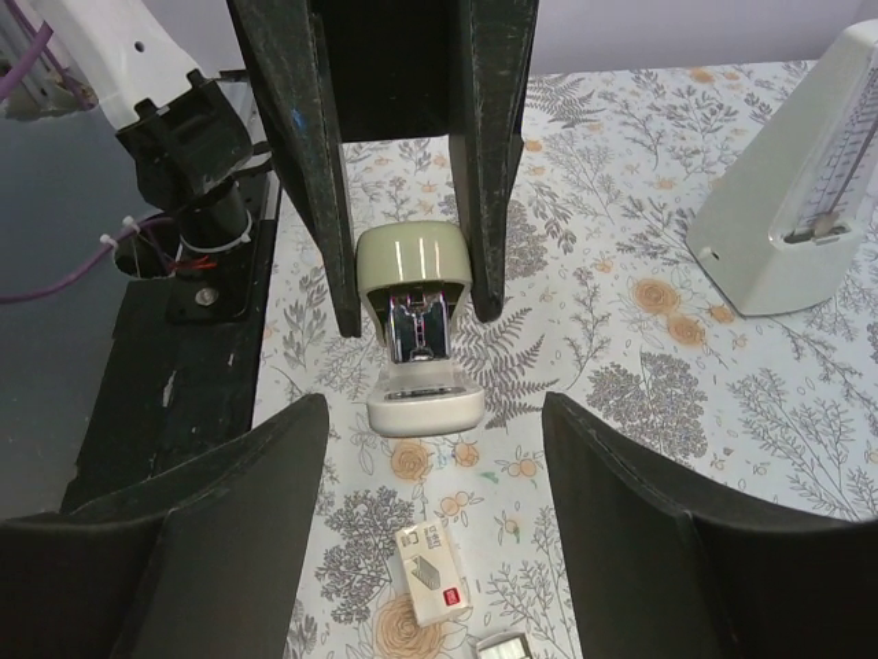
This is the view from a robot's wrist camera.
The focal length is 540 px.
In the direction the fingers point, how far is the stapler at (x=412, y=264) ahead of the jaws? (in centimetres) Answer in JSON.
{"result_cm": 1.0}

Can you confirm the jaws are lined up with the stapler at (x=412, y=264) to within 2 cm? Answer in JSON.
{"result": false}

